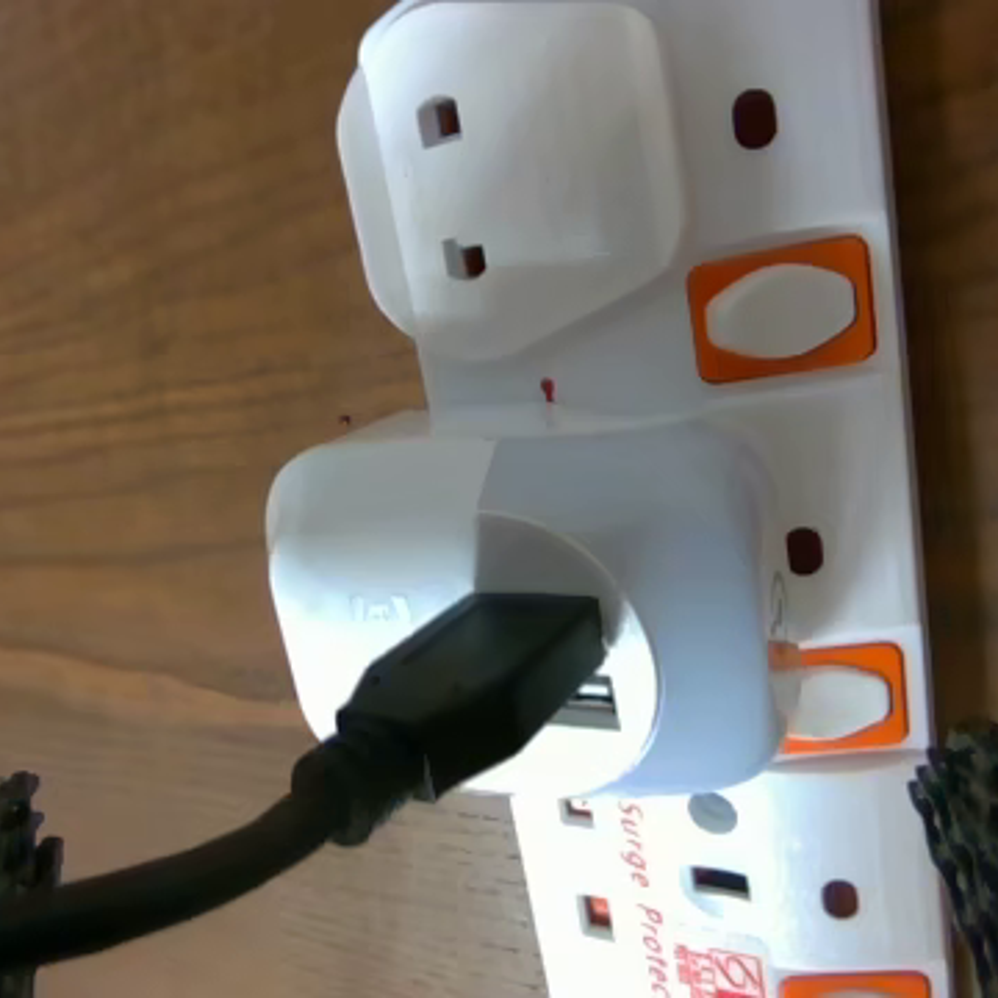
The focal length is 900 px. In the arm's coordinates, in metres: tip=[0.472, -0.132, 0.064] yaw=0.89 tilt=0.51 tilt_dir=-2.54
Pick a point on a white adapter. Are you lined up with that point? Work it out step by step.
White adapter: pixel (614, 162)
Spot straight below the gripper: (510, 751)
Gap right in the picture ≈ 0.000 m
Gap up in the picture ≈ 0.068 m
Picture right, in the arm's axes = (cos(yaw), sin(yaw)) = (cos(0.89), sin(0.89)) = (0.629, 0.777)
Picture up, in the arm's axes = (-sin(yaw), cos(yaw)) = (-0.777, 0.629)
Move = gap right × picture right + gap up × picture up = 0.000 × (0.629, 0.777) + 0.068 × (-0.777, 0.629) = (-0.053, 0.043) m
Target = tip + move = (0.472, -0.132) + (-0.053, 0.043) = (0.419, -0.089) m
Length of the move = √((-0.053)² + 0.043²) = 0.068 m
Lined up (within 0.02 m)? 0.068 ≥ 0.02, so no
